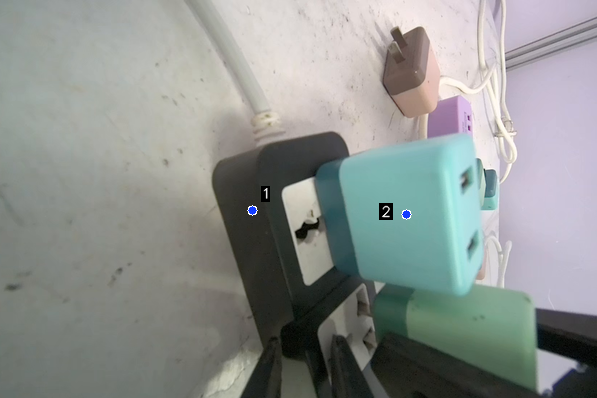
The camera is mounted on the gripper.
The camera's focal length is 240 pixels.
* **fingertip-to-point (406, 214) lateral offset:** right 0.03 metres
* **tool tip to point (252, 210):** 0.06 metres
